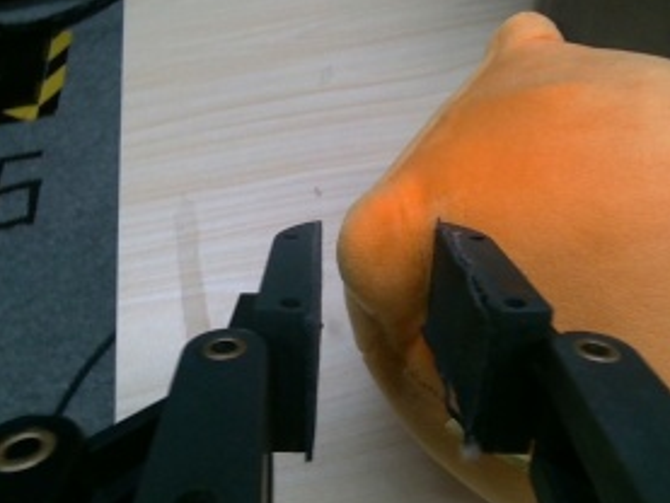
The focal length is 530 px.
Tell me how far it is between the surface at x=240, y=351 and the surface at x=129, y=175.
1: 209 millimetres 2: 116 millimetres
1: 209 millimetres
Say how far the surface at x=8, y=15 is from the surface at x=44, y=151.
1: 543 millimetres 2: 248 millimetres
1: 543 millimetres
Can you tell me which is farther away, the surface at x=129, y=175 or the surface at x=44, y=151?
1: the surface at x=129, y=175 2: the surface at x=44, y=151
2: the surface at x=44, y=151
How far away from the viewer does the surface at x=228, y=32 sit?
1: 313 millimetres 2: 1039 millimetres 3: 570 millimetres
1: 313 millimetres
